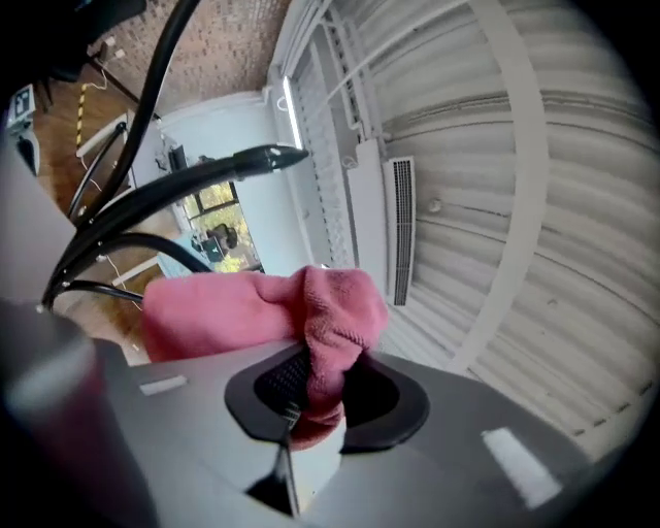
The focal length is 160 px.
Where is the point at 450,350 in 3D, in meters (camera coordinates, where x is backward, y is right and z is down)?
(-1.316, 1.305, 0.998)

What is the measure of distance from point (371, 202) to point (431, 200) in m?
0.510

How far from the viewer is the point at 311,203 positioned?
121.68 inches

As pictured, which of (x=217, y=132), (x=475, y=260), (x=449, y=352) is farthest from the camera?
(x=217, y=132)

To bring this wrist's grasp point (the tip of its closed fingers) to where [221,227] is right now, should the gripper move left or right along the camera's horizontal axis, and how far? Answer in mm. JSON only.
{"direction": "left", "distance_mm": 1989}

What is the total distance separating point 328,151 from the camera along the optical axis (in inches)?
86.74

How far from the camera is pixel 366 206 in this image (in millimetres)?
1414

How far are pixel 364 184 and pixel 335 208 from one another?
1.437m

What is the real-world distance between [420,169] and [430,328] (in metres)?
1.665

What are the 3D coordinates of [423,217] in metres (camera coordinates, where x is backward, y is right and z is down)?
(-1.226, 0.808, -0.374)

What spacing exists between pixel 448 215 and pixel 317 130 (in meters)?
2.543

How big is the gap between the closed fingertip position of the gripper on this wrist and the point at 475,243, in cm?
130.5

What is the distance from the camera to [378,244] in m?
1.460

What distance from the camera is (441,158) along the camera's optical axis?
866 mm

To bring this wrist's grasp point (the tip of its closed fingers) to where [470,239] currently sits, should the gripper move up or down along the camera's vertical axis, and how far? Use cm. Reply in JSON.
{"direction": "up", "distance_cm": 19.7}

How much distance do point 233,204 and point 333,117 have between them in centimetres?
259.1

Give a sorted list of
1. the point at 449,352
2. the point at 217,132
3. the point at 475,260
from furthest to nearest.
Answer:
1. the point at 217,132
2. the point at 449,352
3. the point at 475,260

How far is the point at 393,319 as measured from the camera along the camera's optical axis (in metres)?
2.215

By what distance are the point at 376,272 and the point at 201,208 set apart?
3563 millimetres

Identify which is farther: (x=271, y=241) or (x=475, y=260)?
(x=271, y=241)

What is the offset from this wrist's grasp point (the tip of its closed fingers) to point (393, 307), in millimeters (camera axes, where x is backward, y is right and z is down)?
(-2015, 911, 653)

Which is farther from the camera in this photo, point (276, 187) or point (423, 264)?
point (276, 187)

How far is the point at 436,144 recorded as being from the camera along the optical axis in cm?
85.1

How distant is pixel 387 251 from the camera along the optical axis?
4.711 ft

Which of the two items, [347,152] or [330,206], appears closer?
[347,152]

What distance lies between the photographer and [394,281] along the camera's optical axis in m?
1.397

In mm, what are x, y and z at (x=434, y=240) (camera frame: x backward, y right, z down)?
(-1201, 897, -163)
